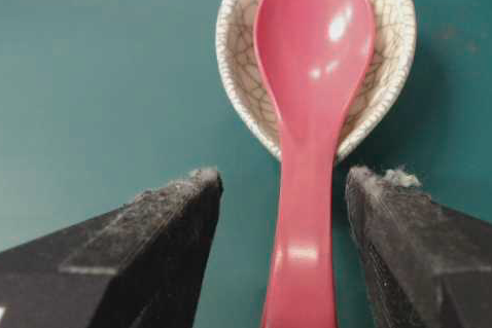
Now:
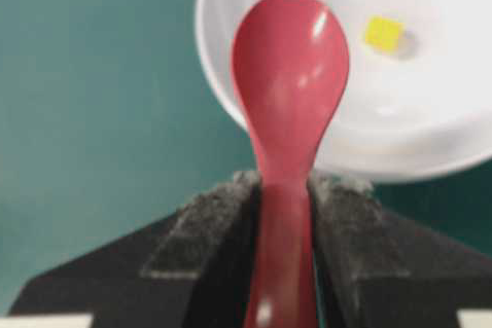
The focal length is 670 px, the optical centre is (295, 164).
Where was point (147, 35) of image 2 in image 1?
out of view
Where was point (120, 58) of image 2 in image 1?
out of view
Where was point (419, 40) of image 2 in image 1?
out of view
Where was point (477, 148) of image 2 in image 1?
out of view
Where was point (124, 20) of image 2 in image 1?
out of view
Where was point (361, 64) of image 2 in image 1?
out of view
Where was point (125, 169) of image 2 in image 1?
out of view
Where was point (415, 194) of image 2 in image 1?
out of view
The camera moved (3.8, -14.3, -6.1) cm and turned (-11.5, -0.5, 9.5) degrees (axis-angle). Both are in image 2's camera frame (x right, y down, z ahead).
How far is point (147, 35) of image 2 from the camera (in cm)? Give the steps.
In image 1: out of view, so can't triangulate
Estimated depth ≈ 34.9 cm
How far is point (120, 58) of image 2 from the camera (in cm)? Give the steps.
In image 1: out of view, so can't triangulate
Estimated depth ≈ 34.6 cm
